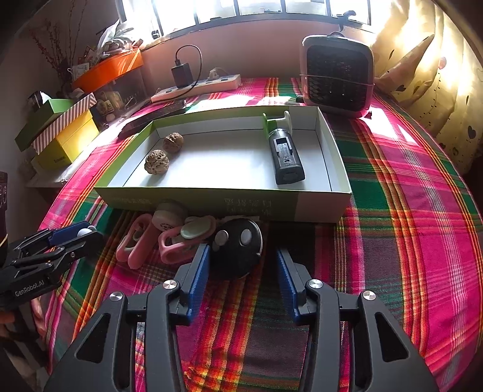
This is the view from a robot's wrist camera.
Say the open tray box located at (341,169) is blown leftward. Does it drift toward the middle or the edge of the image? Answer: the middle
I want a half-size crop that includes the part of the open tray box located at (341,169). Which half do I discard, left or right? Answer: left
